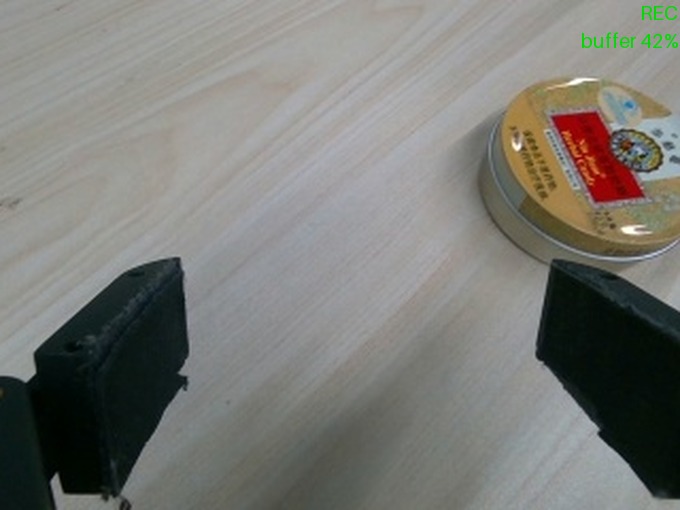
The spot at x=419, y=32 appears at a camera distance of 212 millimeters.
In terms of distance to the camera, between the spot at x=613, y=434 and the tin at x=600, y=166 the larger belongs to the tin at x=600, y=166.
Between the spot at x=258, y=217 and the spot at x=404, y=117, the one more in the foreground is the spot at x=258, y=217.
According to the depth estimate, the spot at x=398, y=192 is 171 millimeters from the camera.
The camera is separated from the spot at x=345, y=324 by 147 millimeters.
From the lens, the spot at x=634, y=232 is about 142 millimeters away.
